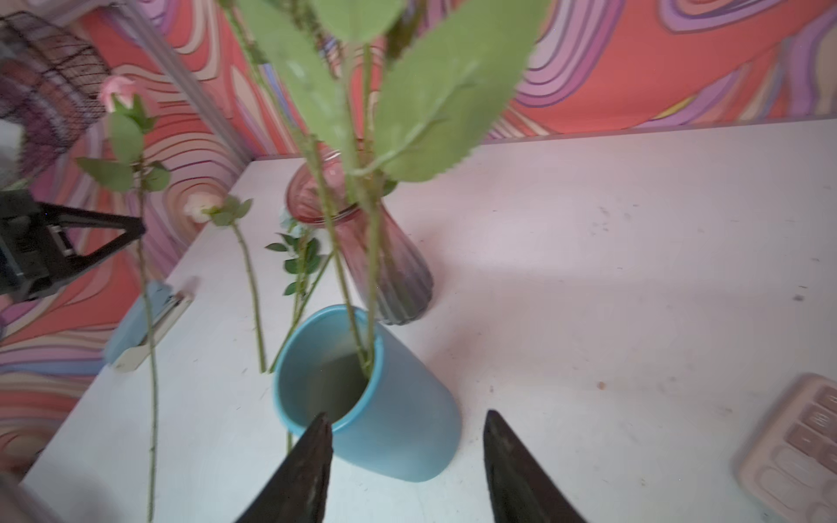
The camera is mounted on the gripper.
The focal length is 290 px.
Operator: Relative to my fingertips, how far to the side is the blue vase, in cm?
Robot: 0.6 left
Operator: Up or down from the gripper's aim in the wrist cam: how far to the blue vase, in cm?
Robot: 8.7 down
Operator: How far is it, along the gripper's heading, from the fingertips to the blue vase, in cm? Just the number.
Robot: 6.0
